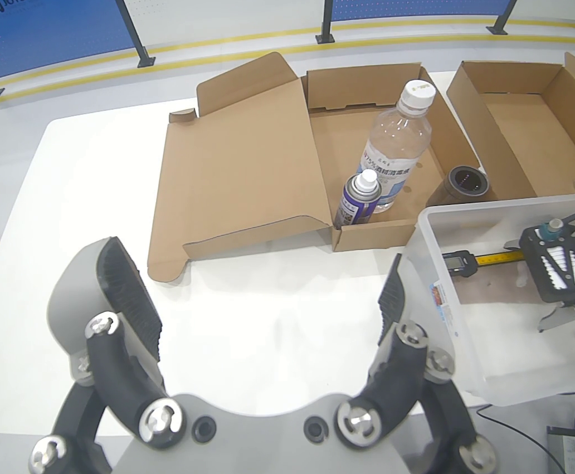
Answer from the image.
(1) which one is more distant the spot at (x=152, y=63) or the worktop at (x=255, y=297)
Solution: The spot at (x=152, y=63)
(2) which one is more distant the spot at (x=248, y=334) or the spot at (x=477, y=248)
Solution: The spot at (x=477, y=248)
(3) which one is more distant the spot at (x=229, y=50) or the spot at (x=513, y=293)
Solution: The spot at (x=229, y=50)
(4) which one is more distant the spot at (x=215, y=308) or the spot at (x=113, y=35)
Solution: The spot at (x=113, y=35)
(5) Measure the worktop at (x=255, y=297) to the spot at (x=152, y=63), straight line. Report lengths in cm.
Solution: Approx. 253.5 cm
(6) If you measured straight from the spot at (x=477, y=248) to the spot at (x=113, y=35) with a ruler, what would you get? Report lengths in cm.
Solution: Approx. 276.8 cm
